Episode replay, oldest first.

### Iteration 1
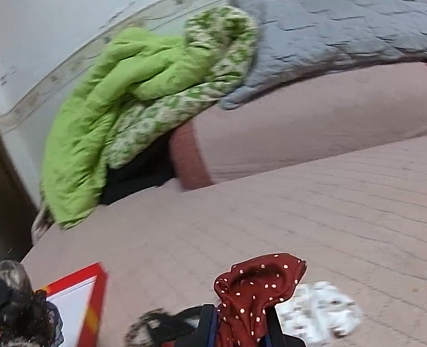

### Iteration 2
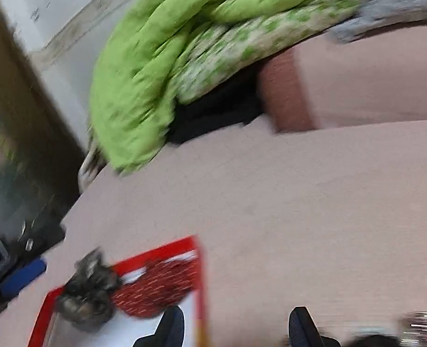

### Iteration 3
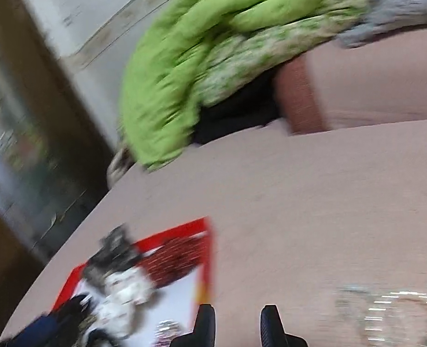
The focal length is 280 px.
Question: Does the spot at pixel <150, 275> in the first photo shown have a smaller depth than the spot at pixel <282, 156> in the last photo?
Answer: Yes.

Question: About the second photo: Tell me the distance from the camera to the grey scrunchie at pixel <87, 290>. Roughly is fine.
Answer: 299 mm.

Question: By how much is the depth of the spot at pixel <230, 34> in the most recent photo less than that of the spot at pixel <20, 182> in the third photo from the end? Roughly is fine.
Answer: 446 mm.

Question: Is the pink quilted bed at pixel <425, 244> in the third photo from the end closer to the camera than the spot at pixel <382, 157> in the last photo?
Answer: Yes.

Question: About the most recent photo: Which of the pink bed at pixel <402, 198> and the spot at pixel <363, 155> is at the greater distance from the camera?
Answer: The spot at pixel <363, 155>.

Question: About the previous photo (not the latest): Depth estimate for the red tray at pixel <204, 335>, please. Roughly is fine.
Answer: 226 mm.

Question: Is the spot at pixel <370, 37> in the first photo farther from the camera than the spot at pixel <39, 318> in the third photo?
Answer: Yes.

